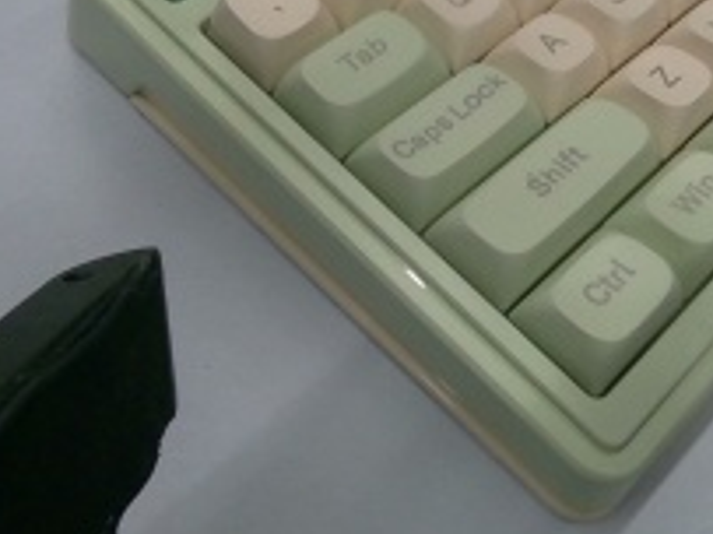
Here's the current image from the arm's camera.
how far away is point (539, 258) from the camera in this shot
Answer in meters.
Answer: Roughly 0.115 m.
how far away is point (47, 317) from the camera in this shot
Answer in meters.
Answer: Roughly 0.077 m.
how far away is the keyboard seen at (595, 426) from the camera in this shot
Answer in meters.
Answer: Roughly 0.107 m.
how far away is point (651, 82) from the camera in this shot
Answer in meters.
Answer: Roughly 0.129 m.
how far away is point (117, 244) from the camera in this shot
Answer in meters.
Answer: Roughly 0.152 m.
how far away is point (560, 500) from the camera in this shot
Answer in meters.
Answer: Roughly 0.117 m.
